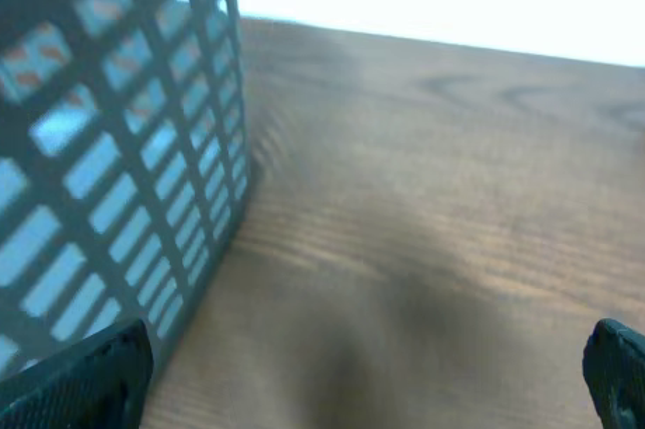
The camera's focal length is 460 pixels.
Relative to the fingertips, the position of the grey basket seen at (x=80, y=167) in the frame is higher.
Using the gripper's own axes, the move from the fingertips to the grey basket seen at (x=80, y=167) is 10 centimetres left, 1 centimetre up and 8 centimetres forward.
